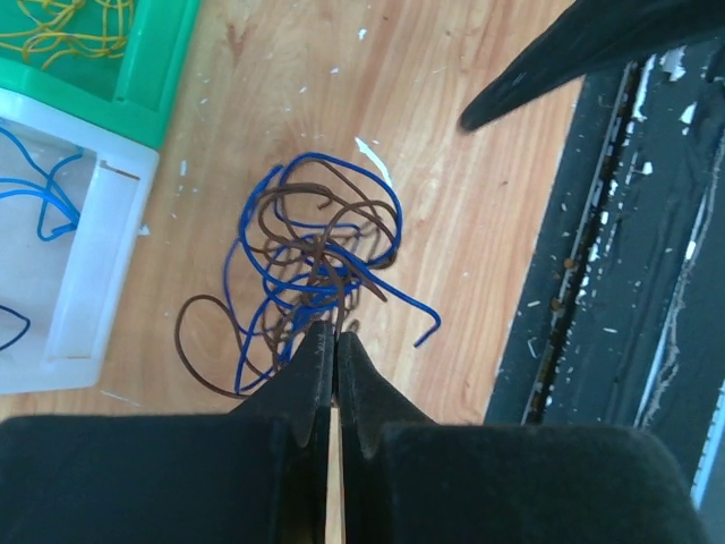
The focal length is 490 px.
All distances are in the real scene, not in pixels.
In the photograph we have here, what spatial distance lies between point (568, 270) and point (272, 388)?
26.8 cm

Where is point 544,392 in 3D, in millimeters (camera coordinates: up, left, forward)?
(-77, -116, 316)

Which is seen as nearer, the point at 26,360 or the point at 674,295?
the point at 26,360

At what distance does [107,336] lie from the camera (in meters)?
0.234

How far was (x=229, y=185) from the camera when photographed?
0.269 metres

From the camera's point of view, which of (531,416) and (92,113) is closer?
(92,113)

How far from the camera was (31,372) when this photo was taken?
20.6 cm

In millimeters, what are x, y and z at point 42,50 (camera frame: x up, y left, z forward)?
(102, 148, 218)

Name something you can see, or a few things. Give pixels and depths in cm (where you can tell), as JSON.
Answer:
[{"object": "white bin", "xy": [93, 261], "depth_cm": 22.0}, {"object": "cables", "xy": [315, 266]}, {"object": "table", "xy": [279, 91], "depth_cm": 27.1}]

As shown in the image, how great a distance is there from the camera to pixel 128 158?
8.65 inches

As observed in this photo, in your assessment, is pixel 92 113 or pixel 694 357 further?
pixel 694 357

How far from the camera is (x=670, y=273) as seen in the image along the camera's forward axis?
0.323 m

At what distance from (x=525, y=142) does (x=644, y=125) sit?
0.268 feet

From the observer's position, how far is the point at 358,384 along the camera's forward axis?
97 millimetres

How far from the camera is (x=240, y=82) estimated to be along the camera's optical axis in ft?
0.874

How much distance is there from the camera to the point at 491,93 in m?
0.103

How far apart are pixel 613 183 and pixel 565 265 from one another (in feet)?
0.195

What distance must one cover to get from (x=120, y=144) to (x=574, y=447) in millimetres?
229
